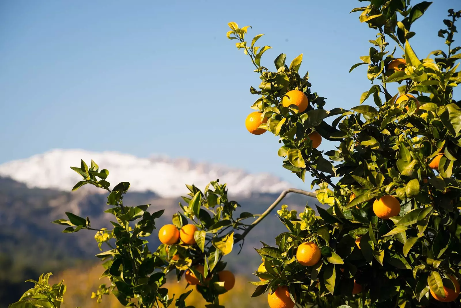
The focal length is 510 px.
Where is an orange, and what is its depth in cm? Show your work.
Position in the image: (386, 207)
Edges: (373, 209), (400, 204)
Apparent size = √((400 − 373)² + (209 − 204)²) = 27 px
True size ≈ 7.2 cm
Depth = focal length × true size ÷ apparent size = 510 × 7.2 ÷ 27 = 136.0 cm
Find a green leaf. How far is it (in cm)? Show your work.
Position in the image: (414, 217)
Edges: (395, 225), (432, 207)
Apparent size = √((432 − 395)² + (225 − 207)²) = 41 px
True size ≈ 10.5 cm
Depth = focal length × true size ÷ apparent size = 510 × 10.5 ÷ 41 = 130.6 cm
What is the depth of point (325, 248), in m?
1.455
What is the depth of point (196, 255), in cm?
191.0
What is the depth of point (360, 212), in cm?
152.8
